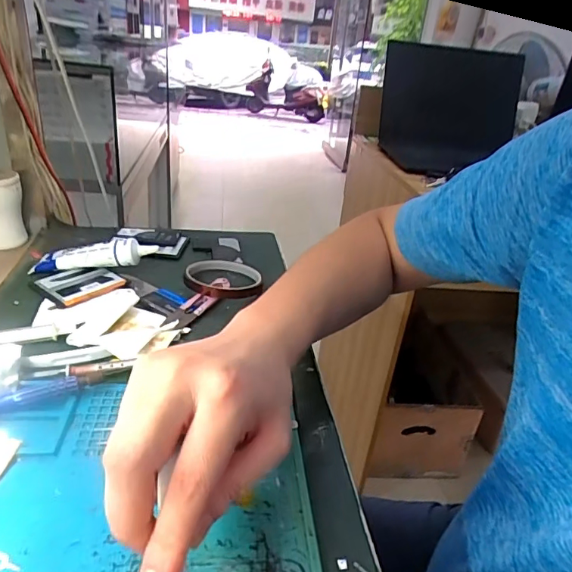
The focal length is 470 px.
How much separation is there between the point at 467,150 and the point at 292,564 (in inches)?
43.03

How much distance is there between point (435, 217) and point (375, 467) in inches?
38.01

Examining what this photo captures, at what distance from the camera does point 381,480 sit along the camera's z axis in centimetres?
120.7

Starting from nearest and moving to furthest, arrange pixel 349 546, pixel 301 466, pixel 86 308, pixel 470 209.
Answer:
pixel 349 546 < pixel 301 466 < pixel 470 209 < pixel 86 308

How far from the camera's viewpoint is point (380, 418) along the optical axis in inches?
44.60

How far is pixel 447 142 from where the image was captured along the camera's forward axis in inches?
43.88

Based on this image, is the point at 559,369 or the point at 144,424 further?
the point at 559,369

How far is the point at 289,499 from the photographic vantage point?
0.946ft

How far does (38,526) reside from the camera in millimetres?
260

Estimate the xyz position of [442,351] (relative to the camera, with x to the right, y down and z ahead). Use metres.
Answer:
(0.458, 0.191, 1.367)

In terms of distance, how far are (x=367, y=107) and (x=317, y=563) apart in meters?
1.221

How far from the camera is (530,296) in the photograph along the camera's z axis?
318mm

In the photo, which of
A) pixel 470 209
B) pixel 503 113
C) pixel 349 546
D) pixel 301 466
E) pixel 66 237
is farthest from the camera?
pixel 503 113

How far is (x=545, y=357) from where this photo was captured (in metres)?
0.301

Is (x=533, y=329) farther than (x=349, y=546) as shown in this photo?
Yes

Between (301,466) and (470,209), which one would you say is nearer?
(301,466)

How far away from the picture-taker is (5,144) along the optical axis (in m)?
0.596

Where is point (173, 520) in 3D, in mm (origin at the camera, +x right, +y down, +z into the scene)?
(-47, 98, 195)

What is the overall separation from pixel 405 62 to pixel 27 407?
102.2 centimetres

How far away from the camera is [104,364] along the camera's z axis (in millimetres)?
373

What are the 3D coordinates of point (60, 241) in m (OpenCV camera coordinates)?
(-0.283, -0.056, 0.588)

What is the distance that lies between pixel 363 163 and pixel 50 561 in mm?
1081

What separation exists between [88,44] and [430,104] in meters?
1.864
